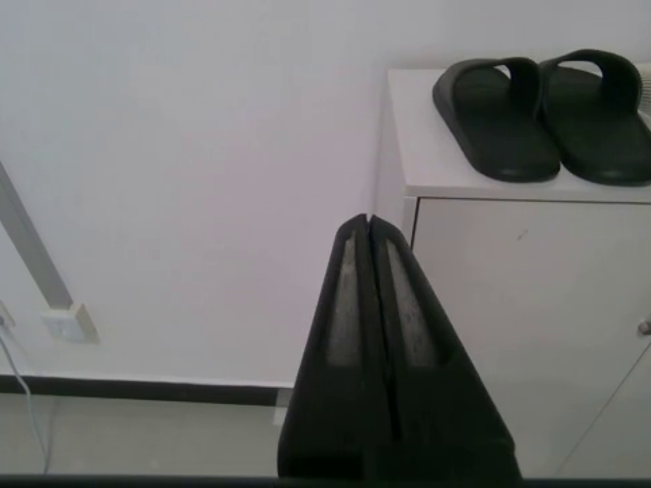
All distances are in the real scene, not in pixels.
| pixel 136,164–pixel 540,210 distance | 44.8 centimetres |
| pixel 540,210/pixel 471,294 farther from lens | pixel 471,294 |
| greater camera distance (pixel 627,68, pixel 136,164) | pixel 136,164 |
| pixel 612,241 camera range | 28.3 centimetres |
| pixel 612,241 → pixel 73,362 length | 81.8 centimetres |
